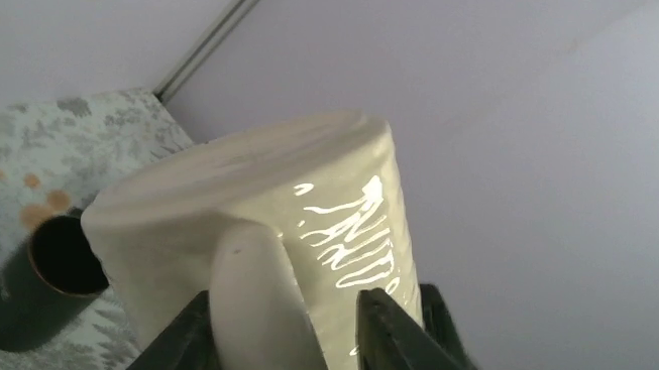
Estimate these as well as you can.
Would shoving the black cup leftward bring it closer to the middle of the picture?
No

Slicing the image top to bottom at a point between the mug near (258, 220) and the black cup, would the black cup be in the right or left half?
Left

